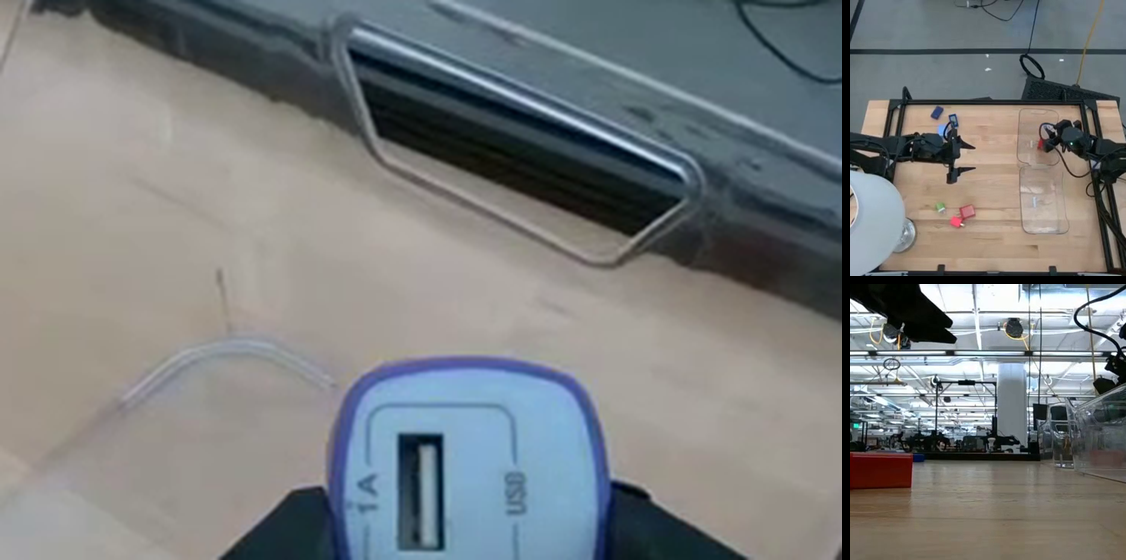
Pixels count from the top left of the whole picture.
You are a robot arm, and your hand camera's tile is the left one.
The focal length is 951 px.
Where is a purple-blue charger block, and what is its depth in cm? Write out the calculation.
Pixel: (470, 496)
Edges: (329, 498), (611, 498)
Size in the image = 611 − 329 = 282 px
Real size ≈ 2.9 cm
Distance from the camera = focal length × real size ÷ size in the image = 951 × 2.9 ÷ 282 = 9.8 cm
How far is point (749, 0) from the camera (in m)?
1.980
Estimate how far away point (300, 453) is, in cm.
23.5
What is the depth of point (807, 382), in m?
0.253
